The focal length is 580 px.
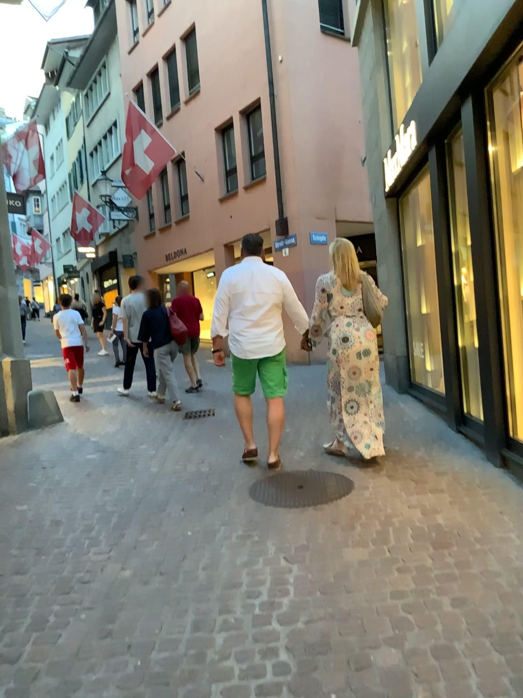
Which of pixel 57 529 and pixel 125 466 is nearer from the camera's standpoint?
pixel 57 529

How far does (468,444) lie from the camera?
14.3 feet

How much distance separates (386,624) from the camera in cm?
222

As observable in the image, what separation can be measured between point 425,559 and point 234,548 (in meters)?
0.97

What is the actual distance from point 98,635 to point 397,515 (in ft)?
5.60

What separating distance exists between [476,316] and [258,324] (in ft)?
4.98

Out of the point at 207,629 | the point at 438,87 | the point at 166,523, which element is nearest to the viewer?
the point at 207,629

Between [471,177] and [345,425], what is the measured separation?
1.96 meters

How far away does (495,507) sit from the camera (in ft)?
10.6

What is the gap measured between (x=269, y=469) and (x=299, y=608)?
6.55 ft

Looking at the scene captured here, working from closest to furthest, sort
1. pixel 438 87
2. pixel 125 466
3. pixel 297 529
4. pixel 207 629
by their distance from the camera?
pixel 207 629, pixel 297 529, pixel 438 87, pixel 125 466

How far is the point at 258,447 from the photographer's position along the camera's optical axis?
455 centimetres

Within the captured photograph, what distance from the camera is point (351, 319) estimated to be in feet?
14.1

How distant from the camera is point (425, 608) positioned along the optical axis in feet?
7.56

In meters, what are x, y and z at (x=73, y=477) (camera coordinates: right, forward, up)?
(-1.46, 4.54, -1.06)

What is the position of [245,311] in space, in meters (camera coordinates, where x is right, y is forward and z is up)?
(-0.11, 4.27, 0.22)

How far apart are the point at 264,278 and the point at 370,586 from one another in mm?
2385

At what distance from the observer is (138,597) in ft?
8.69

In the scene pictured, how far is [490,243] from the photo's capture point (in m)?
3.87

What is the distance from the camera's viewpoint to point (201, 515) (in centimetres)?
359

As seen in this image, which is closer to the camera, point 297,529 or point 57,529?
point 297,529

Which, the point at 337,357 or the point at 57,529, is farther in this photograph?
the point at 337,357

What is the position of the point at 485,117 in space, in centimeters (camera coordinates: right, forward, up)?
(148, 384, 148)
